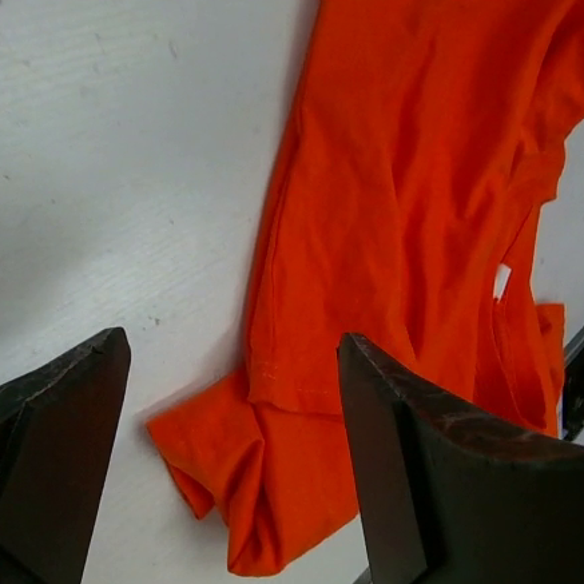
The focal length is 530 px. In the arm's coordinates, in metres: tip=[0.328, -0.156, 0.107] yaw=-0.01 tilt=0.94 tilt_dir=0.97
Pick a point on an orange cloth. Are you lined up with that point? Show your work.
Orange cloth: pixel (453, 71)
Spot straight below the gripper: (105, 298)
Gap right in the picture ≈ 0.221 m
Gap up in the picture ≈ 0.121 m
Picture right, in the arm's axes = (cos(yaw), sin(yaw)) = (cos(-0.01), sin(-0.01)) = (1.000, -0.010)
Picture up, in the arm's axes = (-sin(yaw), cos(yaw)) = (0.010, 1.000)
Move = gap right × picture right + gap up × picture up = 0.221 × (1.000, -0.010) + 0.121 × (0.010, 1.000) = (0.222, 0.119) m
New position = tip + move = (0.328, -0.156) + (0.222, 0.119) = (0.550, -0.037) m
Distance to move = √(0.222² + 0.119²) = 0.252 m
Lined up (within 0.02 m)? 0.252 ≥ 0.02, so no
